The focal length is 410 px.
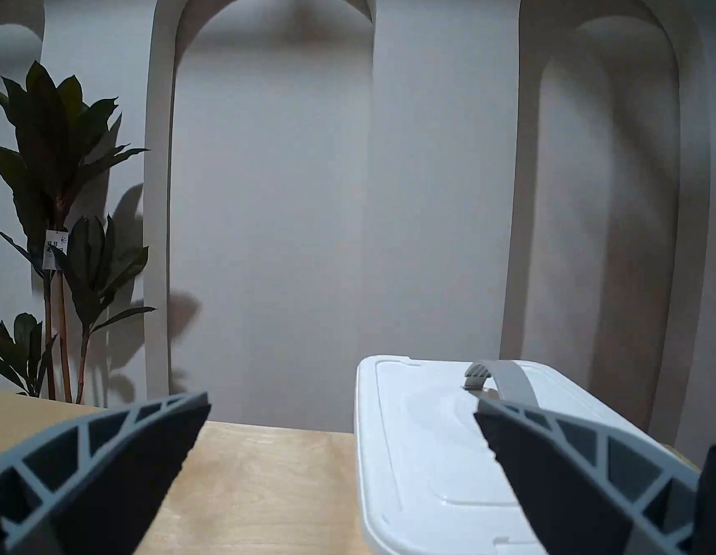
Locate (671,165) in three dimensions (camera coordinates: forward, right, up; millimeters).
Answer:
(1570, 1334, 479)

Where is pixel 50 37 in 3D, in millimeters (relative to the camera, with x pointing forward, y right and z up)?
(1336, -1209, 962)

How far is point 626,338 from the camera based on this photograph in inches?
64.09

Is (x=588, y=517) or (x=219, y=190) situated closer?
(x=588, y=517)

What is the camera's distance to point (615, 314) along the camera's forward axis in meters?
1.621

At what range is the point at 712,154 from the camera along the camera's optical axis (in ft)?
4.489

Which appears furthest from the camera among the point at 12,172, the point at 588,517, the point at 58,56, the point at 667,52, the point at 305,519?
the point at 667,52

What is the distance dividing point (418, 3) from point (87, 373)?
6.045 feet

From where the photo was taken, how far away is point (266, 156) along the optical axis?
155.9 cm

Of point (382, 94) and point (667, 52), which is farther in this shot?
point (667, 52)

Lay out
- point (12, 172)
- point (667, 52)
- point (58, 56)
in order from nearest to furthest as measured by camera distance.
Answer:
point (12, 172) < point (58, 56) < point (667, 52)

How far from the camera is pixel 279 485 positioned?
48.2 cm

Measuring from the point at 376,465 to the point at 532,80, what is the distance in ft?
5.696

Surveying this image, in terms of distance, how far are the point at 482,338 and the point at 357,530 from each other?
3.639 feet

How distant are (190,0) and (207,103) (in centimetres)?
45.7

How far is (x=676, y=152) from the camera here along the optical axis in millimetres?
1566

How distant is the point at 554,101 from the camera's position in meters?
1.557

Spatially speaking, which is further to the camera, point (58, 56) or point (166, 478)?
point (58, 56)

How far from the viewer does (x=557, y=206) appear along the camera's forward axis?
159.0 centimetres

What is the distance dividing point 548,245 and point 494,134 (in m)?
0.523

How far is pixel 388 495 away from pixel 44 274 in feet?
4.774

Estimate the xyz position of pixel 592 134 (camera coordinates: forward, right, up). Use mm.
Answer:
(1567, 954, 580)

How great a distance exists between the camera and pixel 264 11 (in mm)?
1516
